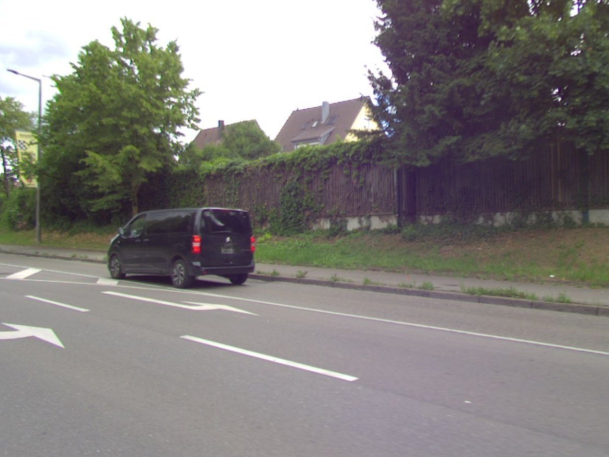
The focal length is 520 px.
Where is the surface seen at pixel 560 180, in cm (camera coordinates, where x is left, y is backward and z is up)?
(-759, -1471, 138)

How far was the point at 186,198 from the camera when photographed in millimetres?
29757

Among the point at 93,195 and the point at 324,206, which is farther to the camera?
the point at 93,195

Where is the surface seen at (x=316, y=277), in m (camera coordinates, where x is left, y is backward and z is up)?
(-0.34, -14.14, -1.30)

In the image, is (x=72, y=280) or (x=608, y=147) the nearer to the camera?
(x=608, y=147)

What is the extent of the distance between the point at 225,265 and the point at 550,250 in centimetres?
845

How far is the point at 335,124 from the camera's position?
52.4 metres

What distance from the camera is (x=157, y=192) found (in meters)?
31.8

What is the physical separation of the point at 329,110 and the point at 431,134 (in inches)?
1584

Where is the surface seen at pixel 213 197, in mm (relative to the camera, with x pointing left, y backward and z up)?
(4404, -26198, 1506)

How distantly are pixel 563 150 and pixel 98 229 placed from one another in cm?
3017

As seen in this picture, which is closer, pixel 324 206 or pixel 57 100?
pixel 324 206

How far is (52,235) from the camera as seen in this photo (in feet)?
128

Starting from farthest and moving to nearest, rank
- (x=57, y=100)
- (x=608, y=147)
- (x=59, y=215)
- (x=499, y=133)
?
1. (x=59, y=215)
2. (x=57, y=100)
3. (x=499, y=133)
4. (x=608, y=147)

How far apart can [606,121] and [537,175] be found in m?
4.00

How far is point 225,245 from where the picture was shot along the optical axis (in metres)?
11.6

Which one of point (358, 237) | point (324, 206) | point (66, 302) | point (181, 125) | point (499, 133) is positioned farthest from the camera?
point (181, 125)

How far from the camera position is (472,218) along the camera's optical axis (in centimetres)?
1690

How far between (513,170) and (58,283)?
43.8 feet

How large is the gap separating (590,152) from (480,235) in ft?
15.1

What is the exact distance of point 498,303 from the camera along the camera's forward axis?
9855mm

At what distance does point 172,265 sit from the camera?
1287 centimetres

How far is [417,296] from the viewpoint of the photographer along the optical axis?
36.8 feet
